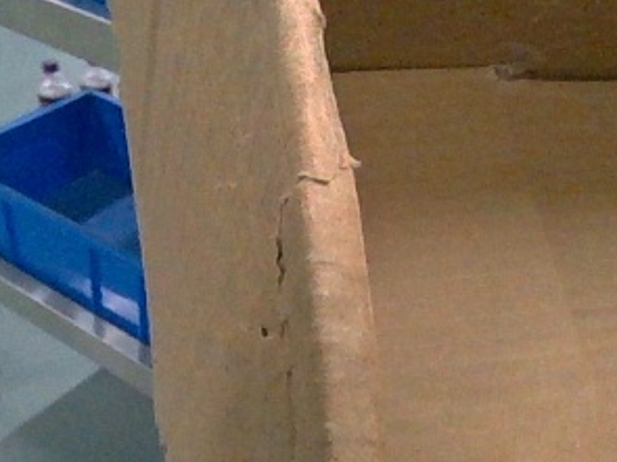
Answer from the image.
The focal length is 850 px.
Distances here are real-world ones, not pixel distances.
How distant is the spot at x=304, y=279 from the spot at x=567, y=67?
about 32.4 cm

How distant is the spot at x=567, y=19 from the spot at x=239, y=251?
about 27.7 cm

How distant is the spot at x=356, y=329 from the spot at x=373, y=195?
about 24.8 cm

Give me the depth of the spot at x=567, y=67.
about 37.3 cm

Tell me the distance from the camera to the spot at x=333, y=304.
about 7.4 cm

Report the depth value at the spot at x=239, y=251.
about 10.1 cm

